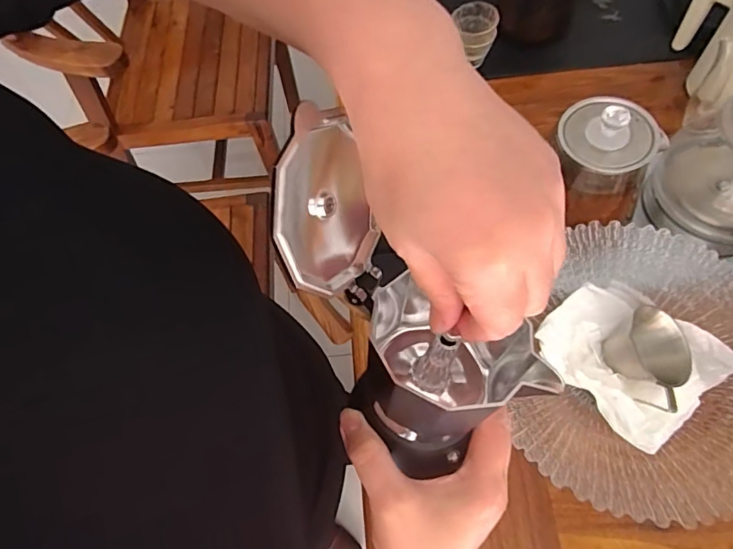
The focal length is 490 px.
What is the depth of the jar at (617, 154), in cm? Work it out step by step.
Opposite edges: (607, 96), (607, 223)
Physical size ≈ 12.6 cm
Size in the image = 223 - 96 = 127 px
Depth = focal length * physical size / size in the image = 490 * 12.6 / 127 = 48.6 cm
